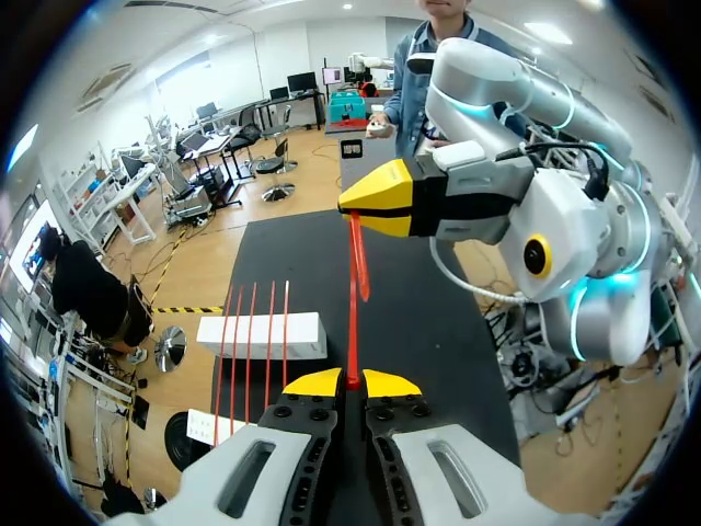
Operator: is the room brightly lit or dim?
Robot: brightly lit
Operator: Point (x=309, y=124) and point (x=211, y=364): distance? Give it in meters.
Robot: 4.52 m.
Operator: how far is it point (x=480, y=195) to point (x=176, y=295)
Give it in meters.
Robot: 2.19 m.
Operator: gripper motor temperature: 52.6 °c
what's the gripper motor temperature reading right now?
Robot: the gripper motor is reading 52.6 °c.
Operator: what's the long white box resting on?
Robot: the black tabletop
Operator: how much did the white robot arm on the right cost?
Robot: i can't tell the price of the arm from a photo.
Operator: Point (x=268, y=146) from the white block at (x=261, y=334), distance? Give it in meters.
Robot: 4.04 m.
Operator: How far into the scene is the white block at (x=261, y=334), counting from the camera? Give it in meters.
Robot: 0.41 m.
